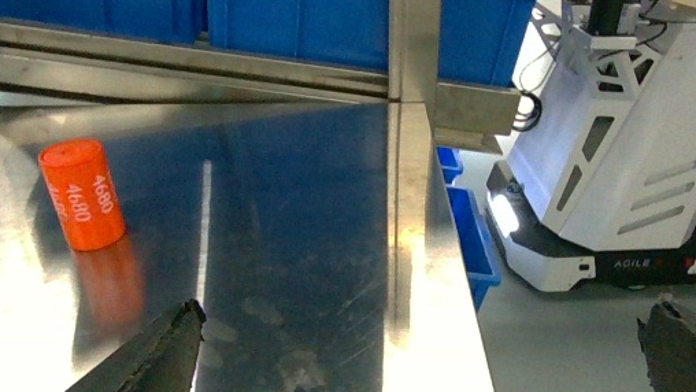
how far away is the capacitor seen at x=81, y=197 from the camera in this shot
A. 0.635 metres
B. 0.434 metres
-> B
